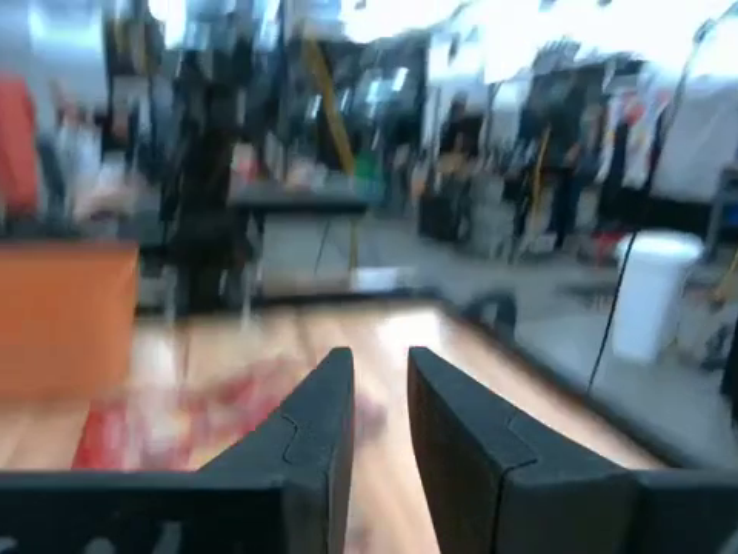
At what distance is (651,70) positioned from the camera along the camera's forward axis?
4.312 m

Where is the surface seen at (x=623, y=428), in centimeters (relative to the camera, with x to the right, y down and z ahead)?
(23.4, 14.0, 47.1)

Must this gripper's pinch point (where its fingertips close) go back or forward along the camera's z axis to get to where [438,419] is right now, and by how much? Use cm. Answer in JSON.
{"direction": "back", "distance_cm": 2.8}

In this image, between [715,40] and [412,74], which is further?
[412,74]

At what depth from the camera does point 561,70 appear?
4737 millimetres

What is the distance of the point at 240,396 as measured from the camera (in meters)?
0.505

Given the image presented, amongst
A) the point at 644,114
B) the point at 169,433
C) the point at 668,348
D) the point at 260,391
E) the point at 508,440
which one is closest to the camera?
the point at 508,440

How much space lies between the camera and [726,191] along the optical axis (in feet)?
13.917

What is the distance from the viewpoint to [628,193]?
4718 mm

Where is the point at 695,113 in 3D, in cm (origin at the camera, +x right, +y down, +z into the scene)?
(267.7, -134.6, 423.1)

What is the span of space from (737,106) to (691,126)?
0.320 metres

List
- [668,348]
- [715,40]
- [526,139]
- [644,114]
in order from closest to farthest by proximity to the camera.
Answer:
[668,348] → [715,40] → [644,114] → [526,139]

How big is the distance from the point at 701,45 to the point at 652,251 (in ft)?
8.122

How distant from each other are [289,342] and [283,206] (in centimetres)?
49.5

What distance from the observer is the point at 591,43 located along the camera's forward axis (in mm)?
4531

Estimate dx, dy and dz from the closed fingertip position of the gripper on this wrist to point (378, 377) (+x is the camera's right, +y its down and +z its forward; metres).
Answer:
(0.007, 0.094, 0.452)

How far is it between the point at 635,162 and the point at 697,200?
0.592 metres

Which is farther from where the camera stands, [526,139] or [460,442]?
[526,139]

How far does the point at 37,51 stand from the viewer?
3.616 meters

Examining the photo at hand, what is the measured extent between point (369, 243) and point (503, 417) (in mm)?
5467

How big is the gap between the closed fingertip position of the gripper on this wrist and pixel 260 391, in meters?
0.437

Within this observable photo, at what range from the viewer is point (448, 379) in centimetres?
8.7

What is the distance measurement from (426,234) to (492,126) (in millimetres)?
1379

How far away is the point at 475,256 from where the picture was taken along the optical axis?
519.7cm

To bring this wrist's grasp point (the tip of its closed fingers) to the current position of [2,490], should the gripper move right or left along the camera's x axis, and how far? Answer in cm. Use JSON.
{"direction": "left", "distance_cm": 2.9}

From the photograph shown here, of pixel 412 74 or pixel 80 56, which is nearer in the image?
pixel 80 56

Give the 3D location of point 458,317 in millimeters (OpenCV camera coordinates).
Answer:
(134, 62, 762)
